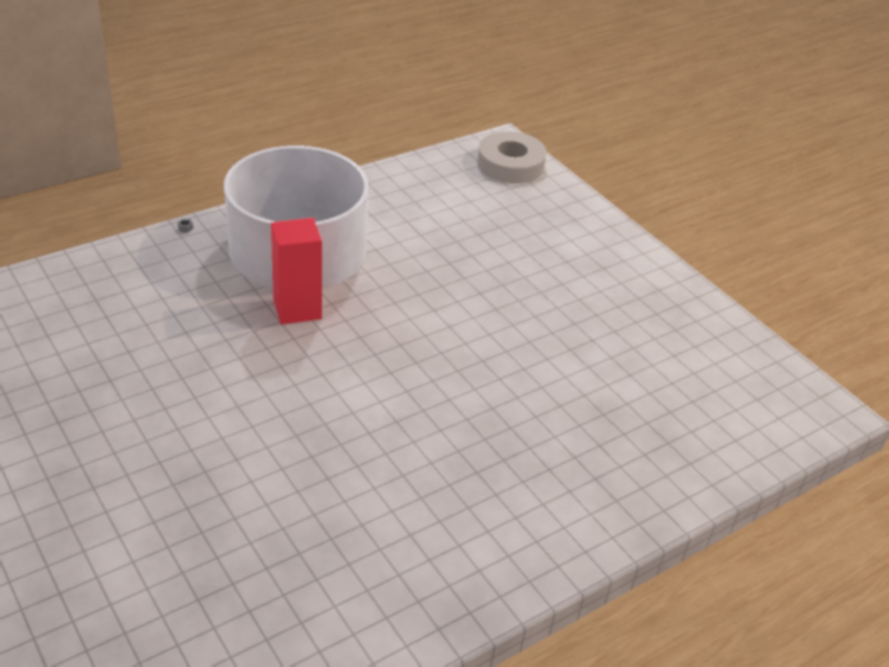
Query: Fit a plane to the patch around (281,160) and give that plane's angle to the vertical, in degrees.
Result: 0
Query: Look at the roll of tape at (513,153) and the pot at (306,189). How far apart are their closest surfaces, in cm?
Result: 16.7
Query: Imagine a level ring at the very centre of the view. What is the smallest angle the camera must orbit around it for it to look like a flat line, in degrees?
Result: 41
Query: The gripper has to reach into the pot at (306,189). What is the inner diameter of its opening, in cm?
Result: 11.9
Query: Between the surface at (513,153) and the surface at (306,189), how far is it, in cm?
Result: 24.1
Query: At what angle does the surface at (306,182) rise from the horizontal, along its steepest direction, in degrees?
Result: 90
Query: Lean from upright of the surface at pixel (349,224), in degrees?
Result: 0
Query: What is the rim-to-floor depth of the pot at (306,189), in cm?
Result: 6.6
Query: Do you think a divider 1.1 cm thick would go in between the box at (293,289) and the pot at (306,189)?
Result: No
